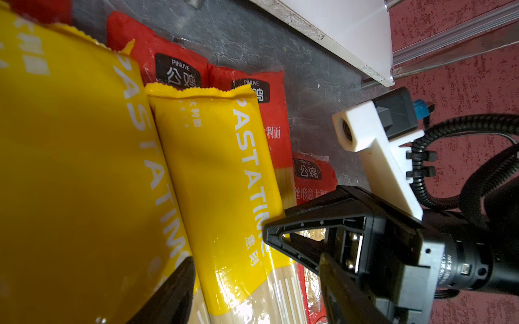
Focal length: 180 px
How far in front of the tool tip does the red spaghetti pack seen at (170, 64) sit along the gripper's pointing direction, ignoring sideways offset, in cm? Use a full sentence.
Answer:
The fingertips would come level with the red spaghetti pack seen at (170, 64) after a forward move of 9.5 cm.
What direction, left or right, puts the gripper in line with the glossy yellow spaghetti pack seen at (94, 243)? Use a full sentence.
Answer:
Horizontally, the glossy yellow spaghetti pack seen at (94, 243) is offset from the gripper to the left.
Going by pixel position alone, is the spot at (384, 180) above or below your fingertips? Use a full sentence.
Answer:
In the photo, the spot at (384, 180) is above the fingertips.
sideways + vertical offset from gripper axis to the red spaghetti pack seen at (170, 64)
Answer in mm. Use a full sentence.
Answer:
The in-plane displacement from the gripper axis to the red spaghetti pack seen at (170, 64) amounts to 65 mm left and 87 mm up.
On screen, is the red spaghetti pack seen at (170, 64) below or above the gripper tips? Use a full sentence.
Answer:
The red spaghetti pack seen at (170, 64) appears above the gripper tips in the image.
